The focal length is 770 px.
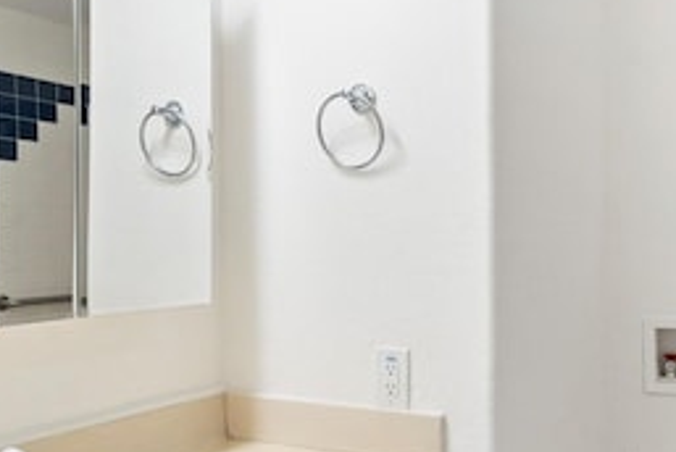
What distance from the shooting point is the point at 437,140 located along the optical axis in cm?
150

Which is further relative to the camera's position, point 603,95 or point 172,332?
point 603,95

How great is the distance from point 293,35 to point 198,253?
51 centimetres

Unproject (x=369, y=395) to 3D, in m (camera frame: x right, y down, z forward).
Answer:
(0.07, 0.35, 1.57)

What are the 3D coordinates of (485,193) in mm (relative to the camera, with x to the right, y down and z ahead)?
(286, -62, 1445)

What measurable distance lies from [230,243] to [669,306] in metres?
1.19

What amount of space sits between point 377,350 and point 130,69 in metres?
0.74

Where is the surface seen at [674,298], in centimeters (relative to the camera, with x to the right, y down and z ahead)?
(94, 20, 200)

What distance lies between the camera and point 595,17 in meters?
2.08

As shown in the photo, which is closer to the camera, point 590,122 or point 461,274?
point 461,274

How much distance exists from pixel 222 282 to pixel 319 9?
0.63 metres

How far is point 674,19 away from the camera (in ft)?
6.65

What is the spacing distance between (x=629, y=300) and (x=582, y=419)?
15.0 inches

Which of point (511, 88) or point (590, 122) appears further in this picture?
point (590, 122)

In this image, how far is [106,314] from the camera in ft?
5.18

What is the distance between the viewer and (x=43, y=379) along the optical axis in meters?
1.47

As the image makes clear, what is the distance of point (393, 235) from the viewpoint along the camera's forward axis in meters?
1.55

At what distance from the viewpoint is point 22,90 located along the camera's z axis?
4.89 ft

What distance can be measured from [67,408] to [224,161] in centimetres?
62

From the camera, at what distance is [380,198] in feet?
5.16

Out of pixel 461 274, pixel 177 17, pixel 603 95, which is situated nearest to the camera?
pixel 461 274

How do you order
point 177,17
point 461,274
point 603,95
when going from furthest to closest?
point 603,95 → point 177,17 → point 461,274

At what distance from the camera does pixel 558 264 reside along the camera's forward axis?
1.79 meters
